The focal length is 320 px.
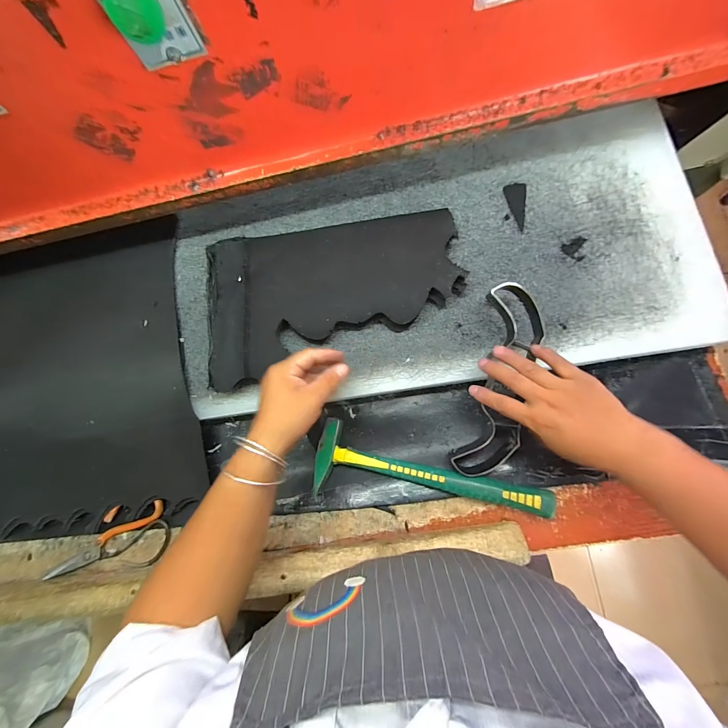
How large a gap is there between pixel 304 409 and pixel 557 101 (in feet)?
1.51

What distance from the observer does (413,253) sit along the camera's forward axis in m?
0.43

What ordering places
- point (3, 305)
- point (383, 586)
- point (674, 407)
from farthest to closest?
point (3, 305), point (674, 407), point (383, 586)

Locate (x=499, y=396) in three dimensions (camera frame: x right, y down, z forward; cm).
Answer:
(15.6, 3.7, 36.8)

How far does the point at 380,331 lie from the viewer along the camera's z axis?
45.3 cm

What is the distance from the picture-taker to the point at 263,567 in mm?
413

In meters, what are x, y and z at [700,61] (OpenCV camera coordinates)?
(0.377, -0.339, 0.360)

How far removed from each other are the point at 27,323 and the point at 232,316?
0.47 m

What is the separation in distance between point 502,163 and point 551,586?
1.689ft

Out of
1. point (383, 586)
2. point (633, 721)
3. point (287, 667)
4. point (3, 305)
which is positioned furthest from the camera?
point (3, 305)

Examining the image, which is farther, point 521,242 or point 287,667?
point 521,242

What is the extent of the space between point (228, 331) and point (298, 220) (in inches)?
8.01

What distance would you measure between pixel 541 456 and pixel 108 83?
62.0 centimetres

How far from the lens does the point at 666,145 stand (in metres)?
0.44

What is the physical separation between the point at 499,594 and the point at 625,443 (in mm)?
182

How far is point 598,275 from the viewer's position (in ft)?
1.39

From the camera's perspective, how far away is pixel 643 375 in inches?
16.63

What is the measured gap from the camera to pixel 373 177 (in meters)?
0.49

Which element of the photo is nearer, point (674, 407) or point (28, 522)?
point (674, 407)

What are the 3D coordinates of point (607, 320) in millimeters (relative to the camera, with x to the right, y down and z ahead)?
(314, -56, 414)

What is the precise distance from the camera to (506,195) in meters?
0.46

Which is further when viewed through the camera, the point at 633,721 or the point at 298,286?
the point at 298,286

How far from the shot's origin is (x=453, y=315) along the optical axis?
44.3 centimetres
